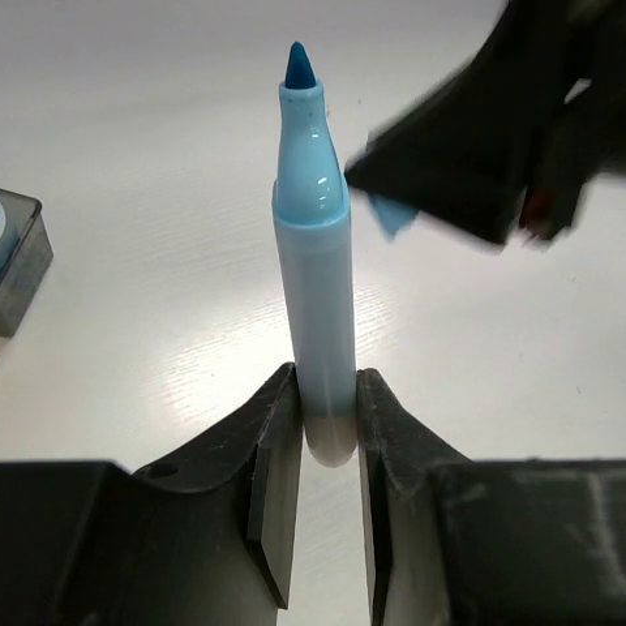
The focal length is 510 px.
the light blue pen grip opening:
13 millimeters.
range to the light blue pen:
87 millimeters.
